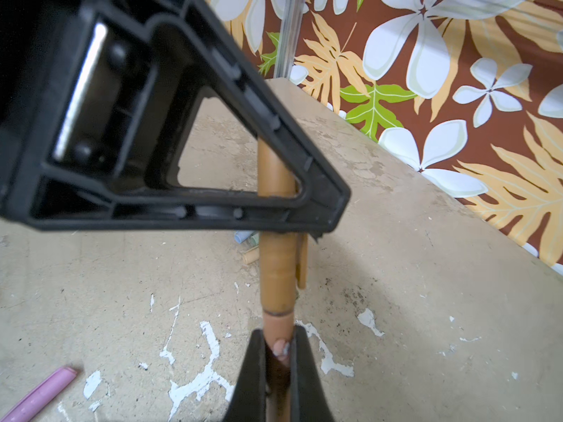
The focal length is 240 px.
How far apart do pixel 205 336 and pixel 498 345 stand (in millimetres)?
335

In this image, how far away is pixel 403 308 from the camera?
0.972 feet

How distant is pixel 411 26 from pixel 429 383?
542 mm

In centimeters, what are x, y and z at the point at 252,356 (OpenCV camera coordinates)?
(-1.0, 4.5, 7.8)

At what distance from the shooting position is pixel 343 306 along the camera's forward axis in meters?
0.28

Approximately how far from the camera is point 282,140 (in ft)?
0.22

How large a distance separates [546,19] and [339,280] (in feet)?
1.44

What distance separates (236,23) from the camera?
1.859 ft

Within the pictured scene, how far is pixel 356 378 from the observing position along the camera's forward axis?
0.780 feet

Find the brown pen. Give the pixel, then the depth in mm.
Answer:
[276,324], 82 mm

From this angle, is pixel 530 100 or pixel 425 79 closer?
pixel 530 100

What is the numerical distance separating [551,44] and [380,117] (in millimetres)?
261

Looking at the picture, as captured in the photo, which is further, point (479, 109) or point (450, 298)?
point (479, 109)

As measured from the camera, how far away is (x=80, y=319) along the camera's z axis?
0.725 ft

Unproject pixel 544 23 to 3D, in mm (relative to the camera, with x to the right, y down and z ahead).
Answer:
(361, -243, 341)

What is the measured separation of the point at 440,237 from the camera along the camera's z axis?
1.276 ft

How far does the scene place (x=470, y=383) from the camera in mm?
257

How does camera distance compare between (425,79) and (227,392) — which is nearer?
(227,392)
